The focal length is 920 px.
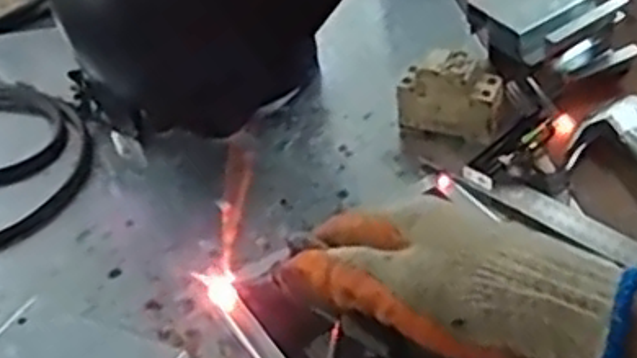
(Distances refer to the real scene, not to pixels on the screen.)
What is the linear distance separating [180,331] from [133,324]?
3.4cm

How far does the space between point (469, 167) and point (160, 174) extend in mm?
259

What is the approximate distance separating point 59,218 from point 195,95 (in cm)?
14.9

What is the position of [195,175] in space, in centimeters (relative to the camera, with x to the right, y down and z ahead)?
(-10.1, -0.3, 79.4)

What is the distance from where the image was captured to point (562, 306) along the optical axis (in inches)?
14.48

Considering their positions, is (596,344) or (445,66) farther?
(445,66)

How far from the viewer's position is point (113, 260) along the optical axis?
0.729 m

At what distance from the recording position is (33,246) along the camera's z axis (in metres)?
0.755

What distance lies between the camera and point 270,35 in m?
0.807

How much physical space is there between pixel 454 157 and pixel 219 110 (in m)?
0.211

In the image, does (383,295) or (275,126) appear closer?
(383,295)

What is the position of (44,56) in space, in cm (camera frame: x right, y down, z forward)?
(-25.9, -11.7, 93.8)

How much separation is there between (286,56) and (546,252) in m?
0.476

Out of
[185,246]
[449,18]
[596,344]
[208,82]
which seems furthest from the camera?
[449,18]

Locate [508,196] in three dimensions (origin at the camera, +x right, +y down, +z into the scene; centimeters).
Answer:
(15.1, 1.4, 72.2)

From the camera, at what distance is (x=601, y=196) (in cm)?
72.1

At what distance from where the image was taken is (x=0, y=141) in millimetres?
855

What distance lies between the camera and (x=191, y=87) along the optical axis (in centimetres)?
81.5

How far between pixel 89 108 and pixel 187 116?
0.108 metres

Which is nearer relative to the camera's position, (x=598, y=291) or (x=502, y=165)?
(x=598, y=291)

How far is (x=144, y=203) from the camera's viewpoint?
0.776m

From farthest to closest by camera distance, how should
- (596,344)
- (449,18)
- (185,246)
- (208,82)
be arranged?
1. (449,18)
2. (208,82)
3. (185,246)
4. (596,344)

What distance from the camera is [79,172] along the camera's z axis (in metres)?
0.818
